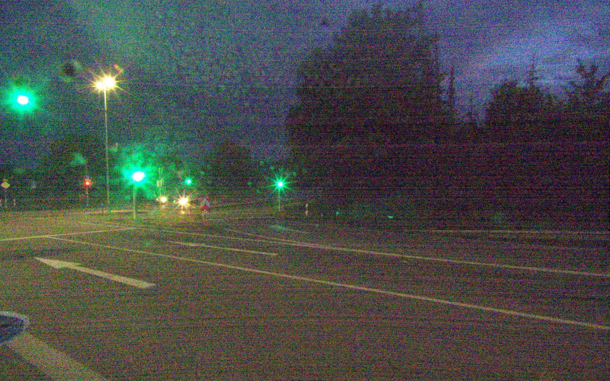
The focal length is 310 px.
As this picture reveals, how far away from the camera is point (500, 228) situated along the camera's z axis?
564 inches

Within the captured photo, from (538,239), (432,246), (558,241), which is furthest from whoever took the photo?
(558,241)

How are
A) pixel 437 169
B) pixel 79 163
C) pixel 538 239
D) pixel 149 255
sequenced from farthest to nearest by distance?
pixel 79 163 → pixel 437 169 → pixel 538 239 → pixel 149 255

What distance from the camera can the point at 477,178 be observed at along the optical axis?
1586 centimetres

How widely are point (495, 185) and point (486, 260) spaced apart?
33.3 ft

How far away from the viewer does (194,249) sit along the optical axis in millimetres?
9092

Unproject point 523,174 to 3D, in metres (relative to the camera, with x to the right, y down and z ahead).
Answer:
(10.55, -1.04, 15.13)

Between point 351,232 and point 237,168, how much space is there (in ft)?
194

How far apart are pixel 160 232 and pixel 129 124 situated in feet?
27.4

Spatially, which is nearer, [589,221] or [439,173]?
[589,221]

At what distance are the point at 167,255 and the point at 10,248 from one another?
16.9 feet

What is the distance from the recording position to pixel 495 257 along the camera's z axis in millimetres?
8183

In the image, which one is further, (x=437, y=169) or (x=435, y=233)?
(x=437, y=169)

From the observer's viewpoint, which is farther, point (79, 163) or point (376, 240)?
point (79, 163)

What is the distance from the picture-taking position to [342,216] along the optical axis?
2128 centimetres

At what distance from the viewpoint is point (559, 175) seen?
14.3 metres

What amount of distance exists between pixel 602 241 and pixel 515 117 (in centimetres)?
960

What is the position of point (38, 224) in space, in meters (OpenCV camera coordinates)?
(-13.78, 1.42, 16.10)

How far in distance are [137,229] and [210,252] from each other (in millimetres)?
7320

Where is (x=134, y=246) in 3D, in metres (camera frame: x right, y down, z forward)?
(-5.20, 1.45, 9.48)

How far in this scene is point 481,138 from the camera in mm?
19579

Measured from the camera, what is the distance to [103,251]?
338 inches

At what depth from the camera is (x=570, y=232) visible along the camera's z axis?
1062 cm
